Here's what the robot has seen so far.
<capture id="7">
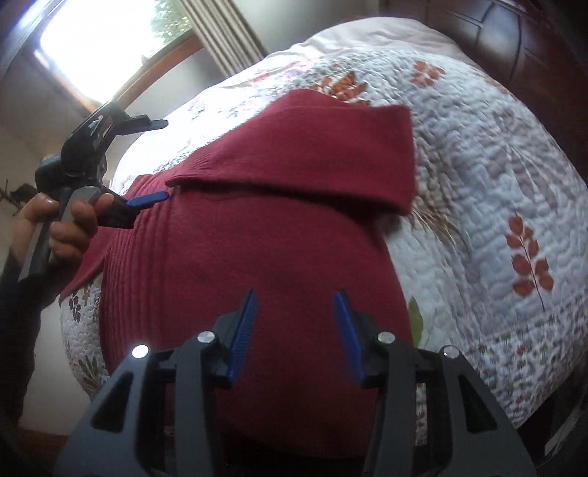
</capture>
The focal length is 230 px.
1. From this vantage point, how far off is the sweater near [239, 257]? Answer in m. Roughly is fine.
0.21 metres
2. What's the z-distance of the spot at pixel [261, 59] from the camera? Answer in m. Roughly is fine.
1.31 metres
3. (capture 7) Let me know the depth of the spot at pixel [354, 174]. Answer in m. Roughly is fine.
0.23 metres
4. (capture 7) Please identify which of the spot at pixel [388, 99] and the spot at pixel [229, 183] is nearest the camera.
the spot at pixel [229, 183]
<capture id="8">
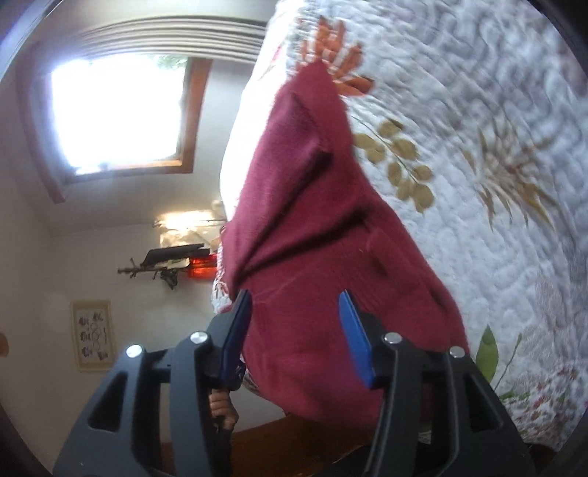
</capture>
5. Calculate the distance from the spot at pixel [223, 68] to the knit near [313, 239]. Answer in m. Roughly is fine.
1.90 metres
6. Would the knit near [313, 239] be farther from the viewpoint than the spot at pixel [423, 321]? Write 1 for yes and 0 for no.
1
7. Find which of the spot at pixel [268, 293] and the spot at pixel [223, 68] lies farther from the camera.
the spot at pixel [223, 68]
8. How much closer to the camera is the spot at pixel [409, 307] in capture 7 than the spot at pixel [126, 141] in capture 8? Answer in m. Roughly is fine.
1.49 metres
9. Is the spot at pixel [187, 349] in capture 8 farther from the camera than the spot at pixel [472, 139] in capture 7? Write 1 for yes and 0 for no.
0
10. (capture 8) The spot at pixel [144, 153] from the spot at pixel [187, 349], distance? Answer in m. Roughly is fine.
2.68 metres
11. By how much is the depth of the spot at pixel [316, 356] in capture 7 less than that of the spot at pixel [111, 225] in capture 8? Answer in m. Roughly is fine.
2.31 metres
